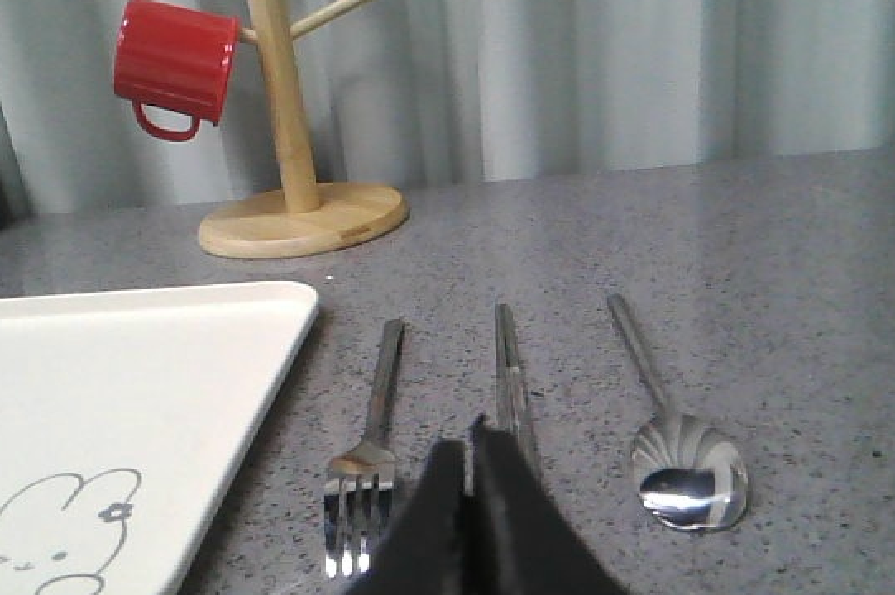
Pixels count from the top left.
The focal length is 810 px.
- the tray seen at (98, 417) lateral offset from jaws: left 160mm
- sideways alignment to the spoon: right 73mm
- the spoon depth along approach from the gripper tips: 133mm
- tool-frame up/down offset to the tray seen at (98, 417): down 111mm
